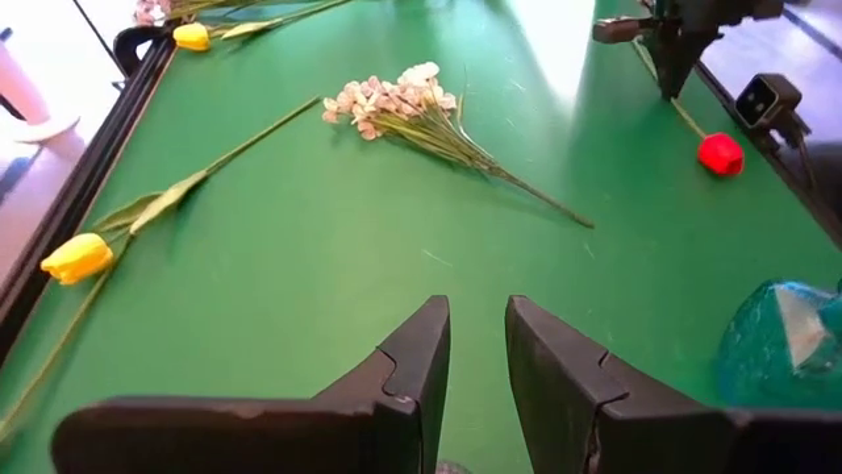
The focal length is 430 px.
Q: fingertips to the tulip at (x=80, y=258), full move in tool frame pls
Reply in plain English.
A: Measured from the fingertips in gripper coordinates, the tulip at (x=80, y=258) lies 303mm to the left, 80mm down and 233mm forward.
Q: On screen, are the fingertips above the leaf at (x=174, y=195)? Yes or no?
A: No.
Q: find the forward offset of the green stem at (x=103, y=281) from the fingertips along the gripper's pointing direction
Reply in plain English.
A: Looking down the gripper's axis, the fingertips are behind the green stem at (x=103, y=281) by 240mm.
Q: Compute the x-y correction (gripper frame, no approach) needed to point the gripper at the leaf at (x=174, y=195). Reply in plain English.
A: The sideways and vertical offset from the gripper's axis to the leaf at (x=174, y=195) is 262mm to the left and 46mm down.
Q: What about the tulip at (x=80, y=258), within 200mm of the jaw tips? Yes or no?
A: No
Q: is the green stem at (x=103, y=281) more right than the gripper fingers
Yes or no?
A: No
